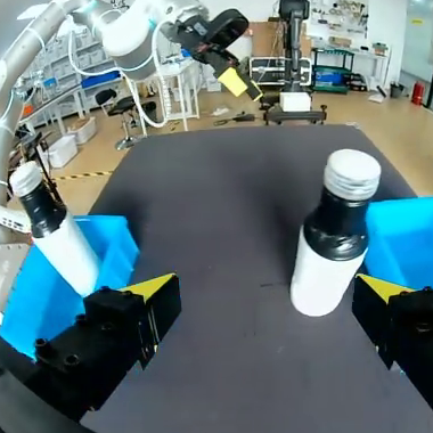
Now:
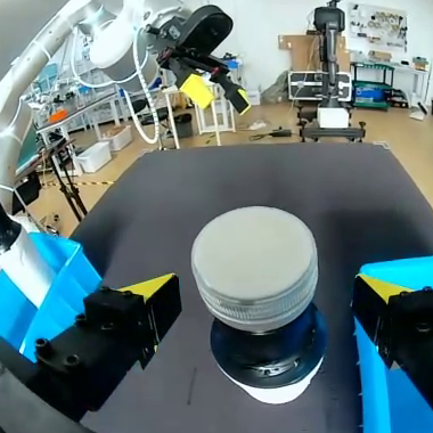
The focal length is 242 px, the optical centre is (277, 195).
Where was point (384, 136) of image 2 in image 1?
[346, 118]
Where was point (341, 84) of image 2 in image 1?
[302, 70]
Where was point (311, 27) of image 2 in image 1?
[275, 15]
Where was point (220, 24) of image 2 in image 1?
[240, 25]
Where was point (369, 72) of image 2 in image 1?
[329, 57]
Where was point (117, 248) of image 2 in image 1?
[145, 222]
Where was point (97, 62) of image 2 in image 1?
[111, 50]
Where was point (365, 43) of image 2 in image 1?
[325, 30]
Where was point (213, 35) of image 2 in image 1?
[233, 34]
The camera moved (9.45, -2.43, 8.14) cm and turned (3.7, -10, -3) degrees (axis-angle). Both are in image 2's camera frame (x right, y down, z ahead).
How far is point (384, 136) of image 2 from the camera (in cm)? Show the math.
Match in image 1: (346, 118)
Lens distortion: too large to triangulate
Depth by eye ≈ 257.6 cm
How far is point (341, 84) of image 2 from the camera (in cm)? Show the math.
Match in image 1: (302, 70)
Lens distortion: too large to triangulate
Depth by eye ≈ 314.3 cm
